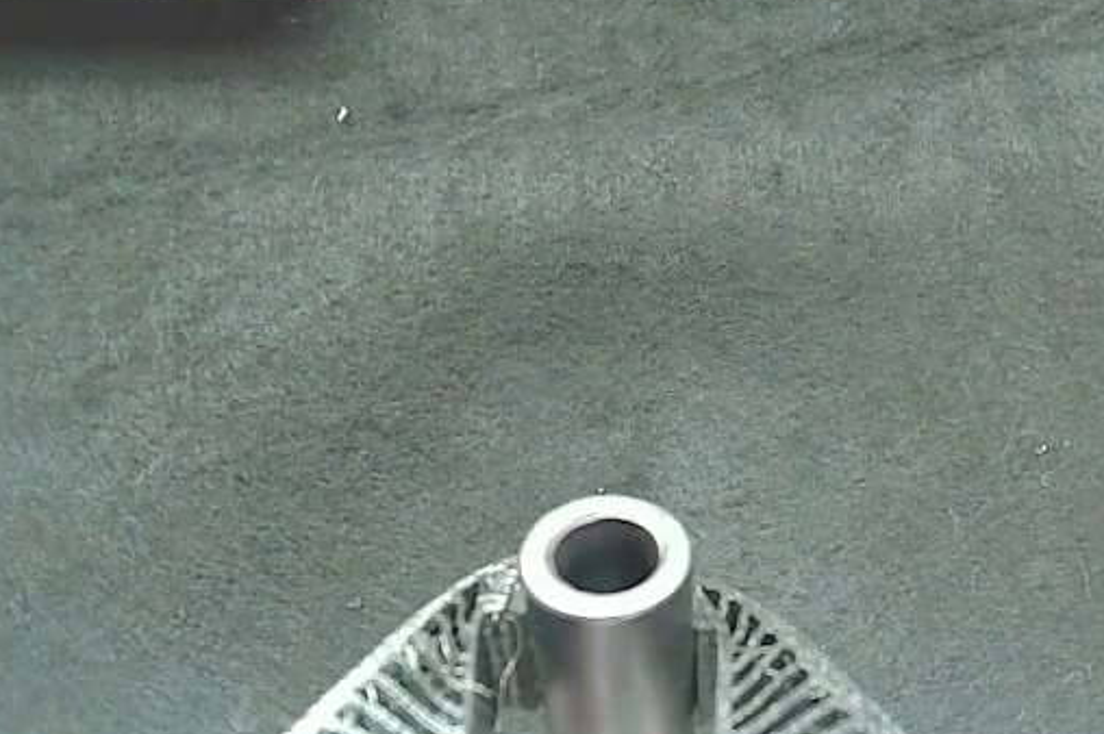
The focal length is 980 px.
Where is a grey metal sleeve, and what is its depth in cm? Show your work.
Pixel: (607, 682)
Endpoints: (536, 654), (694, 648)
Apparent size = sqrt((694 - 536)^2 + (654 - 648)^2) = 158 px
Physical size: about 1.9 cm
Depth = focal length * physical size / apparent size = 980 * 1.9 / 158 = 11.8 cm
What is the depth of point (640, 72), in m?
0.27
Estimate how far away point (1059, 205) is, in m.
0.25
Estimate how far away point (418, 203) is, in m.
0.27
